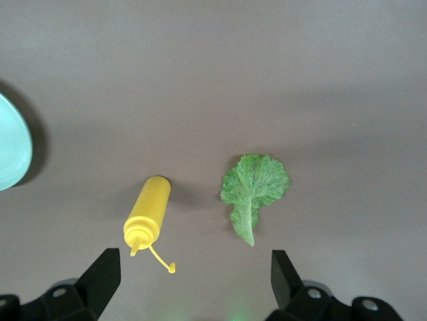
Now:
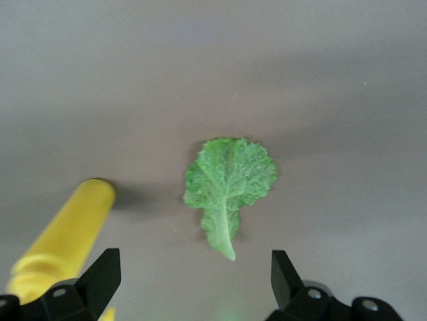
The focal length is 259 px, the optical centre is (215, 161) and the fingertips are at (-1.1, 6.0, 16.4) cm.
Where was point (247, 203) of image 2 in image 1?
[265, 204]
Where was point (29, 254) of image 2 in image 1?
[133, 216]
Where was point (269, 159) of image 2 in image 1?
[284, 172]
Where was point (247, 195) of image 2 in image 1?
[266, 197]
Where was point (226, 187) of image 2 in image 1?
[252, 189]
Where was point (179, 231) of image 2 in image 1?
[212, 221]
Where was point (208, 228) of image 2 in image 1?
[235, 219]
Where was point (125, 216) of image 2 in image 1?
[173, 206]
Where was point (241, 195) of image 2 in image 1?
[262, 197]
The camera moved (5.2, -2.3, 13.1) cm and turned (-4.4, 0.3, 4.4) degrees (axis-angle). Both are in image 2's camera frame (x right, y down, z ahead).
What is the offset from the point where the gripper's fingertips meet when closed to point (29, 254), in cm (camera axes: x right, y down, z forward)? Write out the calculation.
In image 1: (133, 216)
Lens distortion: small
Without the rotation = (133, 216) rotated by (4.4, -0.3, -4.4) degrees = (136, 202)
Parallax in x = 136 - 29 = 107 px
Pixels from centre = 136 - 215 = -79 px
Depth = (focal length * move right - pixels from centre * move ahead) / parallax = (259 * 5.2 - (-79) * 13.1) / 107 = (1346.8 - (-1034.9)) / 107 = 2381.7 / 107 = 22.3 cm
Right of the camera ~ -16.2 cm
Down from the camera ~ 8.0 cm
Offset = (right, down, depth) - fingertips = (-16.2, 8.0, 22.3) - (-1.1, 6.0, 16.4) = (-15.1, 2.0, 5.9) cm
Between the fingers? no
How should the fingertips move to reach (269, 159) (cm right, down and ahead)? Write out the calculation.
In image 1: (284, 172)
Lens distortion: small, but there's too little parallax to triangulate reliably
Estimated depth ~ 32.9 cm
Right of the camera = (x - centre x) * depth / focal length = (269 - 215) * 32.9 / 259 = 6.9 cm
Down from the camera = (y - centre y) * depth / focal length = (159 - 161) * 32.9 / 259 = -0.3 cm
Offset = (right, down, depth) - fingertips = (6.9, -0.3, 32.9) - (-1.1, 6.0, 16.4) = (8.0, -6.3, 16.5) cm
Between the fingers? no
